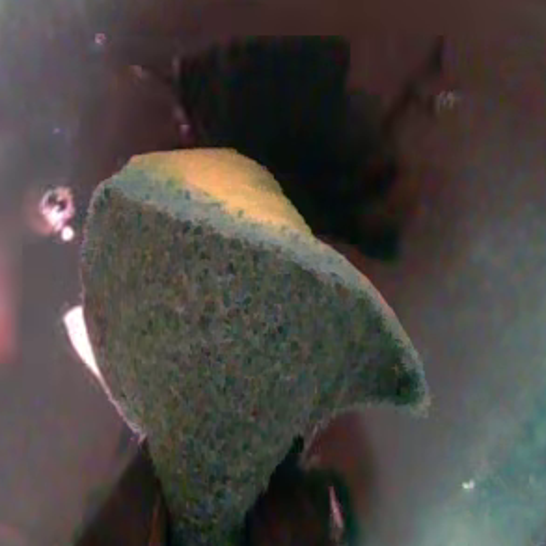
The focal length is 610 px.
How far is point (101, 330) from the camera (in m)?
0.087
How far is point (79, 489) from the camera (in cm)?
12.5
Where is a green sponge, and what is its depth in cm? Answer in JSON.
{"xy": [248, 338], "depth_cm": 7.5}
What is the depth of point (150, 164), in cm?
8.7
